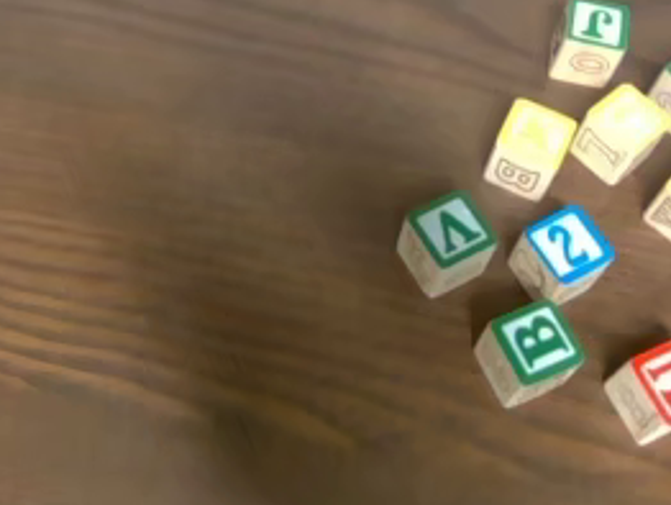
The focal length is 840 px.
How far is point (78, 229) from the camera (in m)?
0.381
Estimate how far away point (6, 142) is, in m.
0.400
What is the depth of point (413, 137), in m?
0.411
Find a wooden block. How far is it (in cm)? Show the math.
Pixel: (446, 237)
Endpoints: (406, 262), (488, 221)
Size in the image = √((488 - 406)² + (262 - 221)²) = 92 px
True size ≈ 4.0 cm
Distance from the camera = focal length × true size / size in the image = 840 × 4.0 / 92 = 36.5 cm
